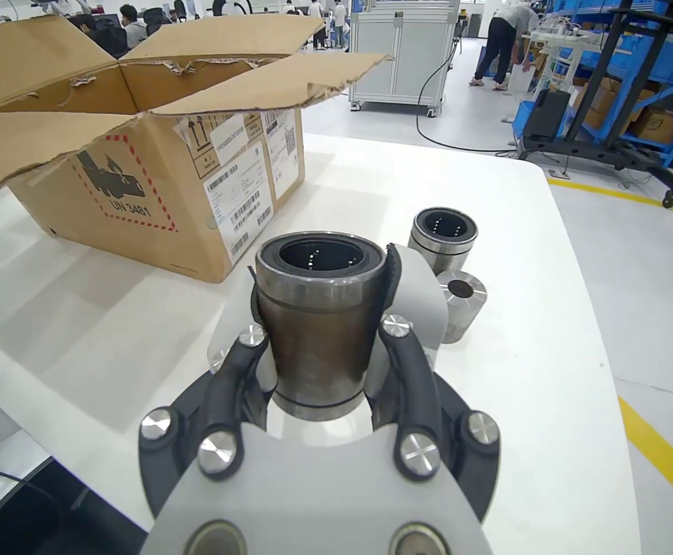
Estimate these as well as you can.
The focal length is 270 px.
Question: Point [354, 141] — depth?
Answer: About 0.52 m

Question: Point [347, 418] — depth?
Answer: About 0.19 m

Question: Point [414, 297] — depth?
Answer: About 0.09 m

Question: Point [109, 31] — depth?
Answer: About 2.76 m

